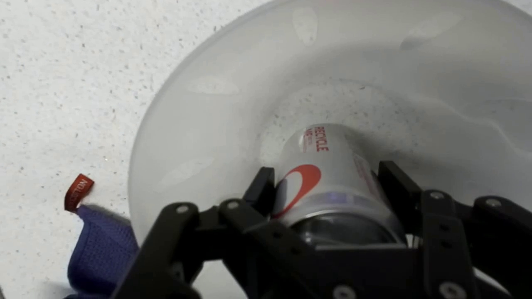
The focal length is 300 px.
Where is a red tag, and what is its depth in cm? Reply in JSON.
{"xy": [79, 192], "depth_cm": 24.1}
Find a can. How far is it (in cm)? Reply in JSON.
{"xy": [333, 183], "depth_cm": 12.7}
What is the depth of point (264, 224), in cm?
10.1
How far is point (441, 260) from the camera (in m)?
0.082
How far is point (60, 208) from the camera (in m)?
0.256
